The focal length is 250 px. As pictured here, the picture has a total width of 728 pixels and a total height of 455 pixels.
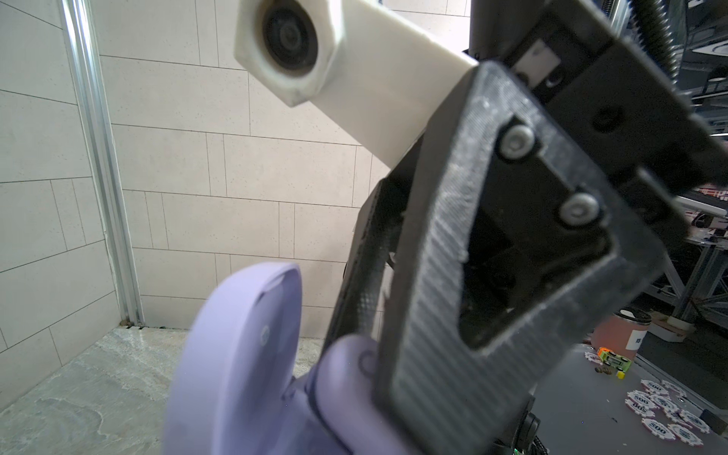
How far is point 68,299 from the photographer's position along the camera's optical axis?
0.520 meters

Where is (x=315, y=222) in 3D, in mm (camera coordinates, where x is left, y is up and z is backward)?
(88, 44, -619)

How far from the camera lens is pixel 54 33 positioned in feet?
1.526

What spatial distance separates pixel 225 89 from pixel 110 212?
36.8cm

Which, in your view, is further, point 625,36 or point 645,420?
point 645,420

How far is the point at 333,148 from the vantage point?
57.3cm

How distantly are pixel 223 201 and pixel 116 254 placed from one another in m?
0.279

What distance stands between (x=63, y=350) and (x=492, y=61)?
0.812 meters

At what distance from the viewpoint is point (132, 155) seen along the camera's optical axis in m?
0.566

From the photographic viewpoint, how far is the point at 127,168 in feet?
1.883

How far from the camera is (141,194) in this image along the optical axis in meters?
0.591

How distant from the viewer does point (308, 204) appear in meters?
0.607

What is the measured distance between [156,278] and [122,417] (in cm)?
32.4

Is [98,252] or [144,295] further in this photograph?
[144,295]

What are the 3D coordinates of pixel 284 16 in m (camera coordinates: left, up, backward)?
(0.022, 0.068, -0.082)

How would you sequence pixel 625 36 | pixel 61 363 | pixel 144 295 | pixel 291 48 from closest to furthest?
pixel 625 36
pixel 291 48
pixel 61 363
pixel 144 295

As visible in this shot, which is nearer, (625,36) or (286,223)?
(625,36)

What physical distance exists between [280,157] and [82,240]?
17.55 inches

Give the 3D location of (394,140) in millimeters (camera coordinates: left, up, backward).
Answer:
(-17, 37, -100)

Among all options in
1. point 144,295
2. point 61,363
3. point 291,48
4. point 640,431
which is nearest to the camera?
point 291,48

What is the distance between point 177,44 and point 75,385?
63.7cm

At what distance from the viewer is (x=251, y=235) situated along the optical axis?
62.5 centimetres

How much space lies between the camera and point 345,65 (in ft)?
0.296
